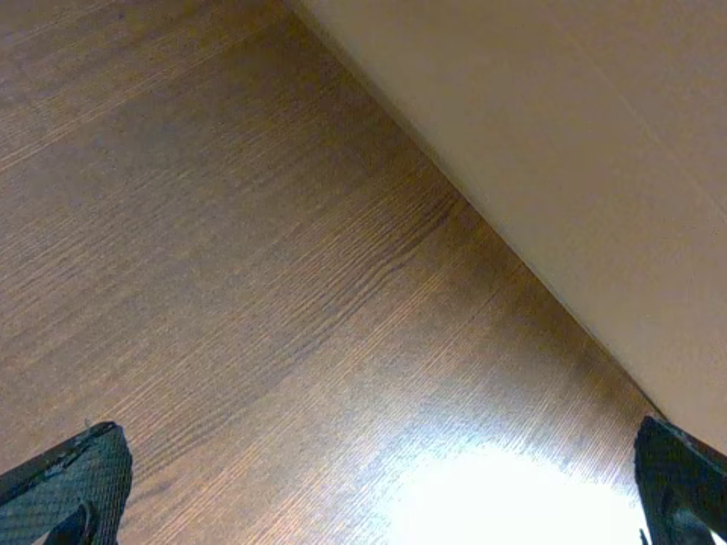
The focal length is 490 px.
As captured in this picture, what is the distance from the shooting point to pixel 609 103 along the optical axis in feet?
1.222

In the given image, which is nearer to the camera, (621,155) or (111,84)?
(621,155)

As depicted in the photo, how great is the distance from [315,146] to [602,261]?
0.975 feet

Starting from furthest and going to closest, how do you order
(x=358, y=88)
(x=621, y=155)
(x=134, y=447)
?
(x=358, y=88)
(x=621, y=155)
(x=134, y=447)

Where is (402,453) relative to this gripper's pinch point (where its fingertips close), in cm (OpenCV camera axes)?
(3.3, 12.1, 32.8)

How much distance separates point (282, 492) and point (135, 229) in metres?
0.249

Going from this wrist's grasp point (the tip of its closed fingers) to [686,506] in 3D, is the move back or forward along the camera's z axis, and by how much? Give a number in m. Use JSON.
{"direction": "back", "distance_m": 0.018}

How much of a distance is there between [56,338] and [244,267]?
0.154m

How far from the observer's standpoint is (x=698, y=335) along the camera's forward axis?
428 millimetres

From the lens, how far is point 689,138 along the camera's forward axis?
0.344 meters

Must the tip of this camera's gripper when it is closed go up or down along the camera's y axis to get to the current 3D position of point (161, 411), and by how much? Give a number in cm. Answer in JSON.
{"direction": "down", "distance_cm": 7.3}

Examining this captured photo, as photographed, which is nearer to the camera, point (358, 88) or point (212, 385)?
point (212, 385)

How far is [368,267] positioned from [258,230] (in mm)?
108

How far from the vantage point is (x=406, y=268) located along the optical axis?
480 millimetres

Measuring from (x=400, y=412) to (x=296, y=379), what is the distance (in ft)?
0.319

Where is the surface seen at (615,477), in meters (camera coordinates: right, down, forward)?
(0.247, 0.201, 0.478)

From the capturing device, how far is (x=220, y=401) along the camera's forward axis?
0.394 m

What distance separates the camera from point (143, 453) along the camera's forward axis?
1.207 ft

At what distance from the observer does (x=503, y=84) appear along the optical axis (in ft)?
1.415

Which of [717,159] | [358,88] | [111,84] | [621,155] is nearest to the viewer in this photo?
[717,159]

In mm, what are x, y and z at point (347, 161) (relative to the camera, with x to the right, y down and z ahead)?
(-16, -113, 499)

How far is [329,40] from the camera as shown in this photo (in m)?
0.541

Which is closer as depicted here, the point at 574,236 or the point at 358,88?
the point at 574,236

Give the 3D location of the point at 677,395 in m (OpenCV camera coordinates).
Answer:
(0.311, 0.122, 0.483)

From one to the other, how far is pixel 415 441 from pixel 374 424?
0.131 ft

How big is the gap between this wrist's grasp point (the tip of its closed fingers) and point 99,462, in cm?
4.6

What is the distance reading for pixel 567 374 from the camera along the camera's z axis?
497 millimetres
